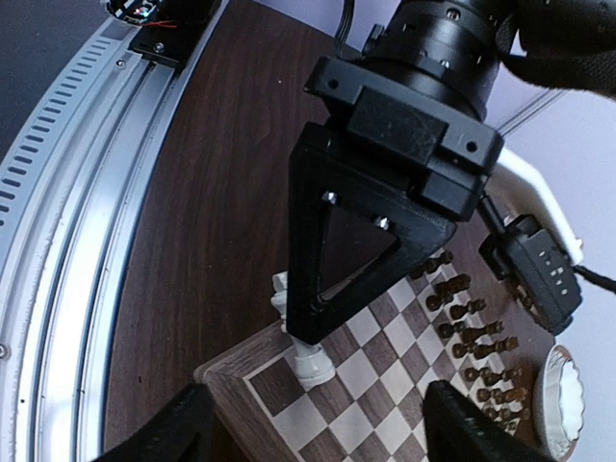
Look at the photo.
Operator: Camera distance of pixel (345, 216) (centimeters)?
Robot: 33.1 cm
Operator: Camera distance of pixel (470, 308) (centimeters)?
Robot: 29.8 cm
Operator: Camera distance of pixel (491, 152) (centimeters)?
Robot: 8.4 cm
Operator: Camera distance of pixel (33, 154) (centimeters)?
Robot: 18.7 cm
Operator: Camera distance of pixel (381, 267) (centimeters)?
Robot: 12.2 cm
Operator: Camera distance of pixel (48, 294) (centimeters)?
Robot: 16.4 cm
